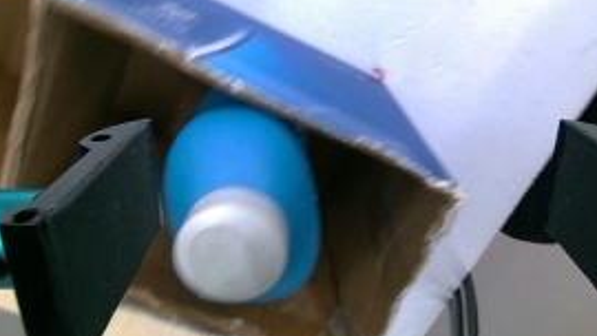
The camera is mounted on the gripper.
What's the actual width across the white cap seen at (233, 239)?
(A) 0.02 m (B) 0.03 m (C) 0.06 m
B
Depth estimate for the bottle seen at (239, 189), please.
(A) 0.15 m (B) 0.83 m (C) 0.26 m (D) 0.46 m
A
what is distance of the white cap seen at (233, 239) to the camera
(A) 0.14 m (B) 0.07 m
A
